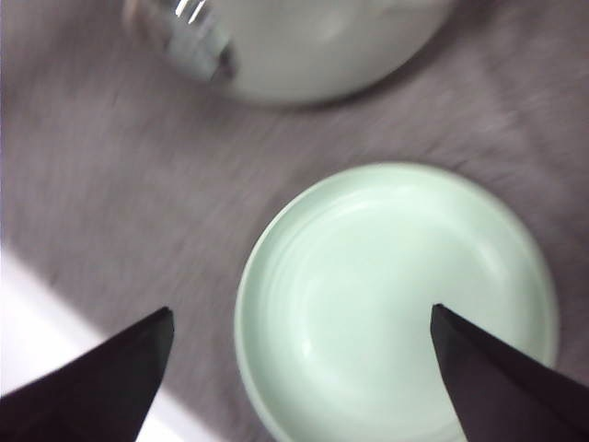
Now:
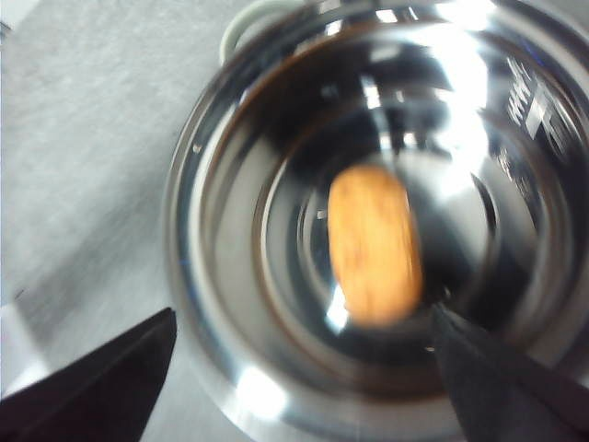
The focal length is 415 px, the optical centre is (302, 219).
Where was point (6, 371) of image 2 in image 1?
out of view
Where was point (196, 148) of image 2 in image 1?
out of view
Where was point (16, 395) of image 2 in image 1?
on the gripper
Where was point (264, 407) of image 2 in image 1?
out of view
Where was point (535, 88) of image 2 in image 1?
out of view
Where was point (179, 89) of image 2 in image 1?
out of view
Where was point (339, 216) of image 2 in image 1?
out of view
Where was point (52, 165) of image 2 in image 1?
out of view
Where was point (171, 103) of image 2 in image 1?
out of view
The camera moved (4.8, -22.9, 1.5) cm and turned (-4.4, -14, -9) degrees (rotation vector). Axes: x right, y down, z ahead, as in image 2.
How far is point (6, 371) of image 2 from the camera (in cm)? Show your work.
In image 1: out of view, so can't triangulate
Depth by eye: about 42.8 cm
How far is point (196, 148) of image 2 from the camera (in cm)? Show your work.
In image 1: out of view, so can't triangulate
Depth by eye: about 24.4 cm
